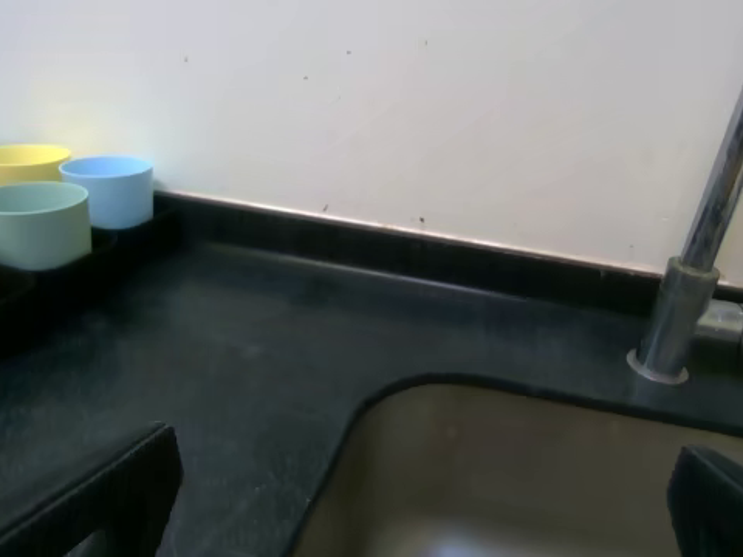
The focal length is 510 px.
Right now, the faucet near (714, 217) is 13.9 inches from the gripper tips.
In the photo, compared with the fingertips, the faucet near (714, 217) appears higher.
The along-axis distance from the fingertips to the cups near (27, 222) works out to 11.0 inches.
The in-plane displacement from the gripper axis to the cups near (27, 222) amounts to 12.1 inches left and 2.6 inches down.
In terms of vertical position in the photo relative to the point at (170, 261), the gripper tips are further down.
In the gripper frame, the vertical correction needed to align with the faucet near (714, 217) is 2.3 inches down.
